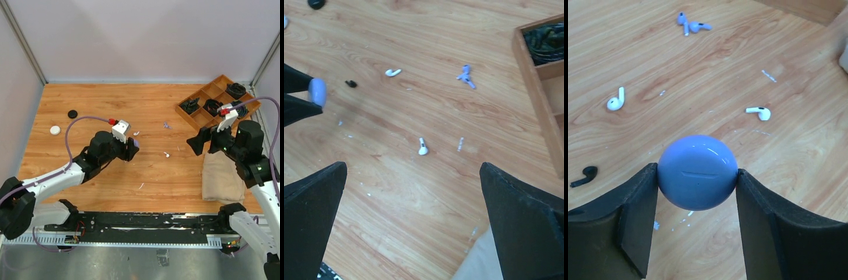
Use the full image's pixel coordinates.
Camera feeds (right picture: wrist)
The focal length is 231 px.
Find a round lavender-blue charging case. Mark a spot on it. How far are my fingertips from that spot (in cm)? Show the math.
Where the fingertips would meet: at (697, 172), depth ≈ 14.9 cm
Round lavender-blue charging case: at (696, 168), depth ≈ 12.9 cm
Forward = object depth - fingertip depth = 12.9 - 14.9 = -2.0 cm
Right of the fingertips ≈ 0.0 cm
Down from the fingertips ≈ -0.4 cm
Distance = √(forward² + right² + down²) = √((-2.0)² + 0.0² + (-0.4)²) = 2.0 cm
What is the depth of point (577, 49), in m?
0.293
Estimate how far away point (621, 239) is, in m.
0.079
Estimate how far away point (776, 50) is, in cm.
35.0
